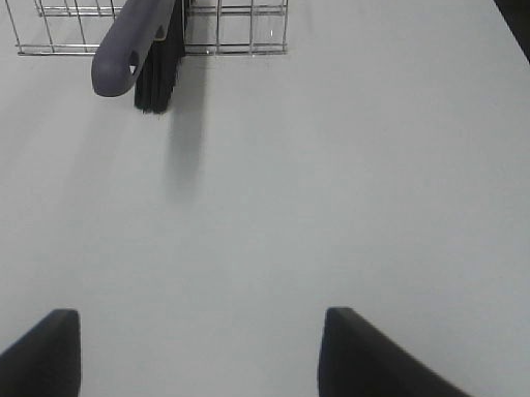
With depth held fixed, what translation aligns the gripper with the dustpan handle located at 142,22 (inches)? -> 1.4 in to the left; 2.6 in up.
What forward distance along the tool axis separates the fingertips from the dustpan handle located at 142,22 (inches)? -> 11.7 in.
